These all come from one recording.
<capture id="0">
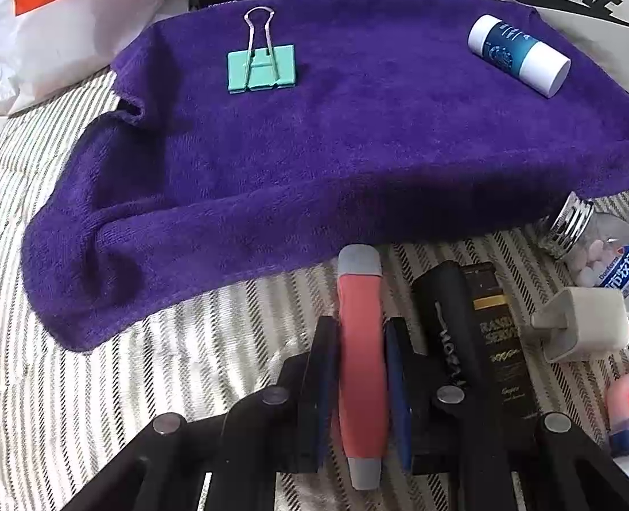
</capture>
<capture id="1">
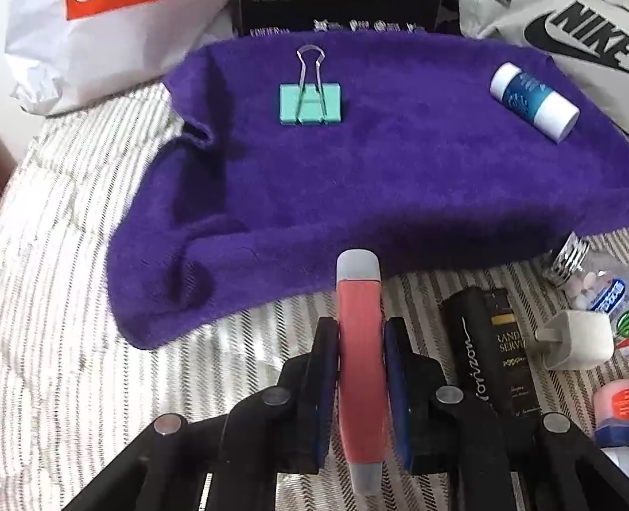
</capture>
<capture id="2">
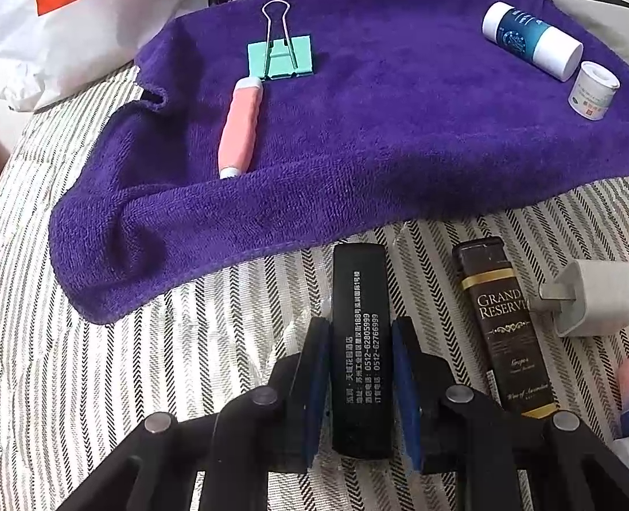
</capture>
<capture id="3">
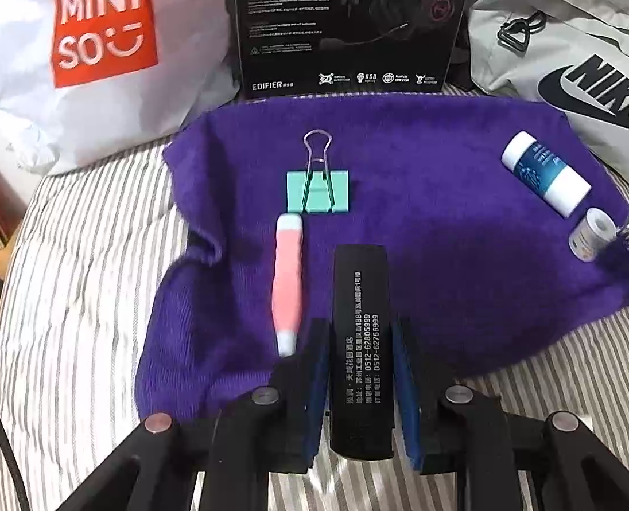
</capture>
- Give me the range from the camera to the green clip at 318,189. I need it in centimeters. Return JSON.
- {"estimate_cm": 23.1}
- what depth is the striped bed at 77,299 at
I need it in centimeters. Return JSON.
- {"estimate_cm": 21.1}
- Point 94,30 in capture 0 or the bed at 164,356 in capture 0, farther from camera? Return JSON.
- {"estimate": "point 94,30 in capture 0"}
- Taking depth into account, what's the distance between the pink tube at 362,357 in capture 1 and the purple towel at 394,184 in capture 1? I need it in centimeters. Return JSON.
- {"estimate_cm": 12.1}
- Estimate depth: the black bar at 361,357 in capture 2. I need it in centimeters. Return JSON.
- {"estimate_cm": 11.2}
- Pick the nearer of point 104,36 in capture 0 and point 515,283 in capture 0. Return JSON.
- {"estimate": "point 515,283 in capture 0"}
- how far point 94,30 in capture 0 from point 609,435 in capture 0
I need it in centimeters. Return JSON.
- {"estimate_cm": 40.5}
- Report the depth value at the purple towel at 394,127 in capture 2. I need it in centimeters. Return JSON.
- {"estimate_cm": 17.2}
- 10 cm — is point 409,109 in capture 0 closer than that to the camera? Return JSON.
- {"estimate": false}
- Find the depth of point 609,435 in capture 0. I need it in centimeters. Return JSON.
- {"estimate_cm": 9.2}
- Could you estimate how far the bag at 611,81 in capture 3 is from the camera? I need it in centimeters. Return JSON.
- {"estimate_cm": 21.0}
